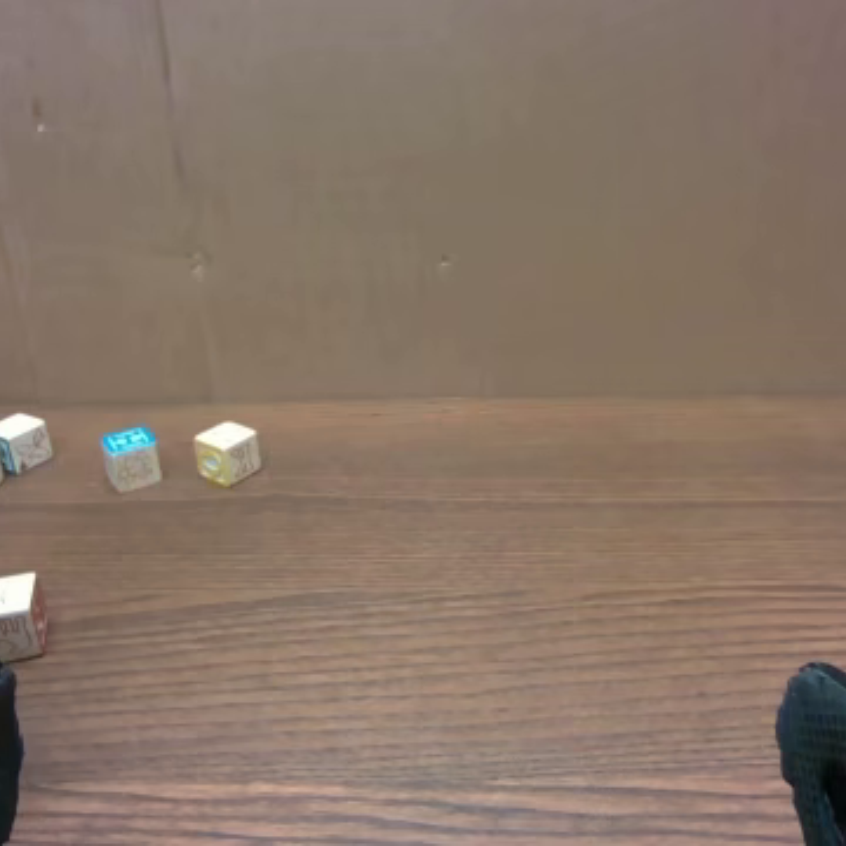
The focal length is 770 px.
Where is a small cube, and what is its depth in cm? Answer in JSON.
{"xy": [226, 450], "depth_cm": 50.1}
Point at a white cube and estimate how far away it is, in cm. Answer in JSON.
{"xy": [17, 435], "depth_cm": 52.3}
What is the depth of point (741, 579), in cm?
41.0
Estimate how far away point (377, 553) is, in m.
0.438
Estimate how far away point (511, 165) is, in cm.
56.3
